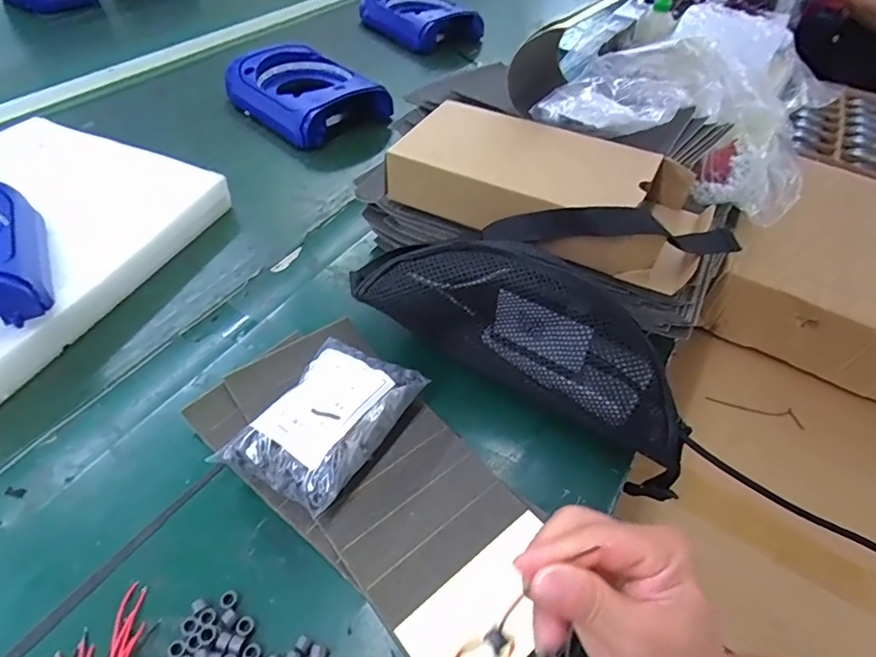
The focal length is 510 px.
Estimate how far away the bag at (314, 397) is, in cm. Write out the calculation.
Edges: (206, 461), (428, 380)
True size ≈ 18.1 cm
Size in the image = √((428 - 206)² + (461 - 380)²) = 236 px
Distance = focal length × true size / size in the image = 510 × 18.1 / 236 = 39.1 cm
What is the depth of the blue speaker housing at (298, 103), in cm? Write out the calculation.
Edges: (252, 52), (383, 121)
True size ≈ 22.7 cm
Size in the image = √((383 - 252)² + (121 - 52)²) = 148 px
Distance = focal length × true size / size in the image = 510 × 22.7 / 148 = 78.2 cm
